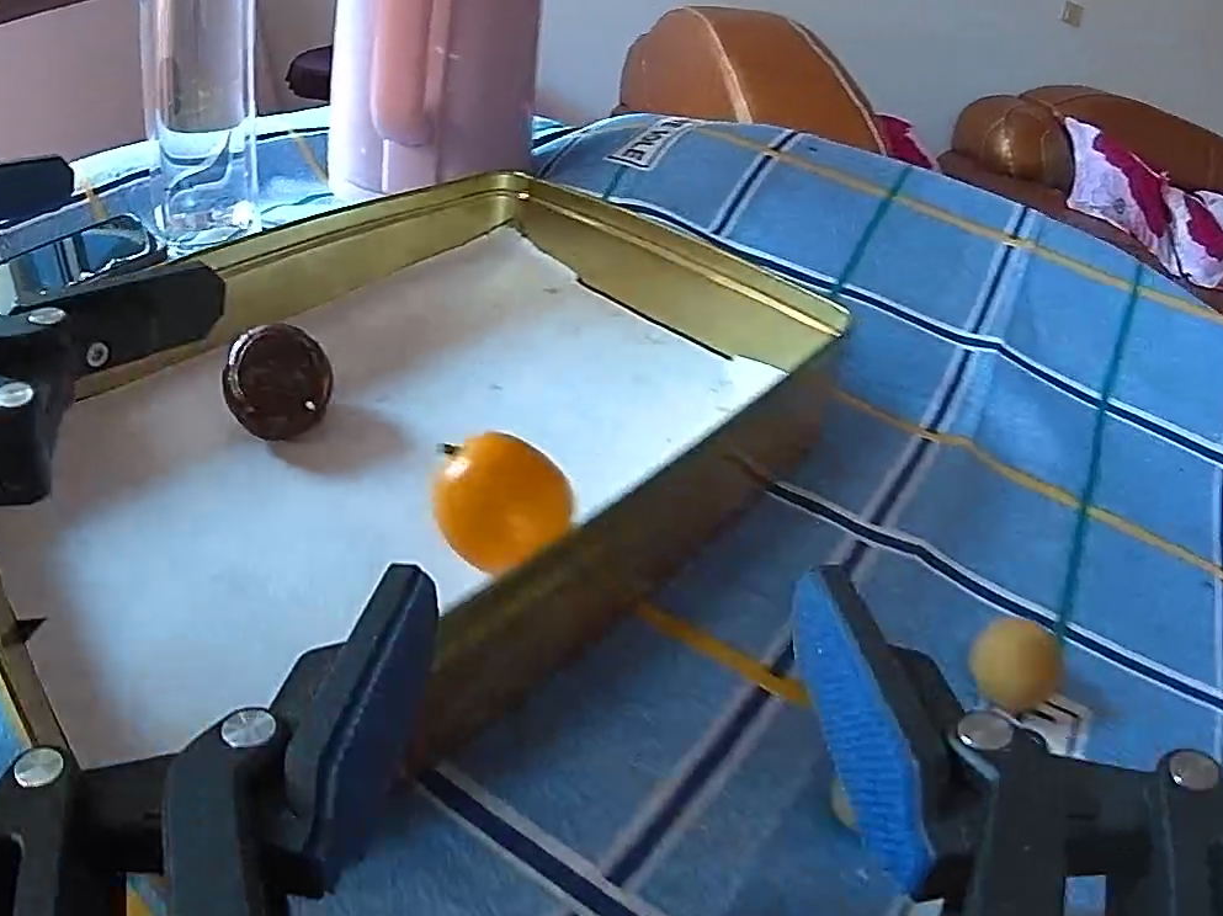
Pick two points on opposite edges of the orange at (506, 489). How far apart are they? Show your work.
True span ≈ 3.7 cm
Endpoints: (441, 533), (552, 460)
Span in pixels = sqrt((552 - 441)^2 + (533 - 460)^2) = 133 px
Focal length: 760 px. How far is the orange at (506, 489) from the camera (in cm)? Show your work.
Distance = focal length * true span / span in pixels = 760 * 3.7 / 133 = 21.1 cm
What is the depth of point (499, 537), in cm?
19.9
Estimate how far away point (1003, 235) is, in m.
0.383
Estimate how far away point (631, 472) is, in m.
0.256
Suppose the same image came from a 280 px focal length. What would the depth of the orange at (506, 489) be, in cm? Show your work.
Distance = focal length * true span / span in pixels = 280 * 3.7 / 133 = 7.8 cm
